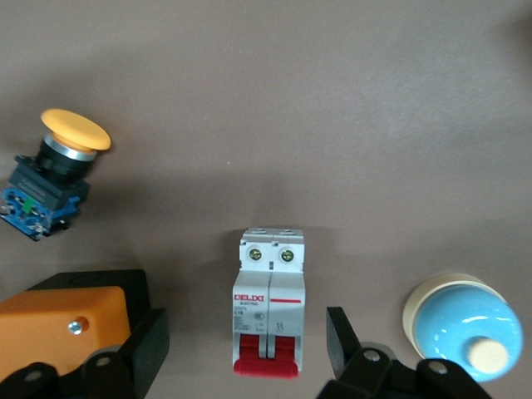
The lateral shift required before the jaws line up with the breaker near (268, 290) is 1.1 cm to the right.
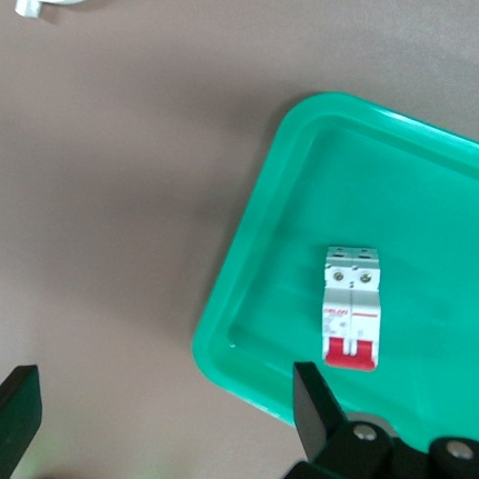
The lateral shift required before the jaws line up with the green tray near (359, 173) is 13.2 cm to the right.
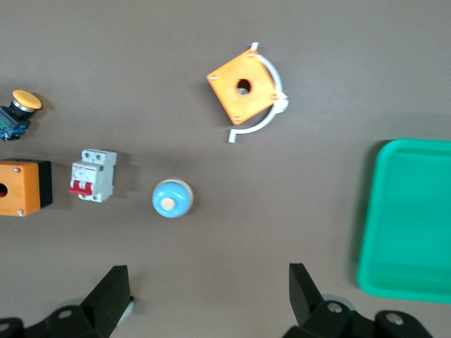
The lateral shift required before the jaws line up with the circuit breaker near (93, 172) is 18.0 cm to the left.
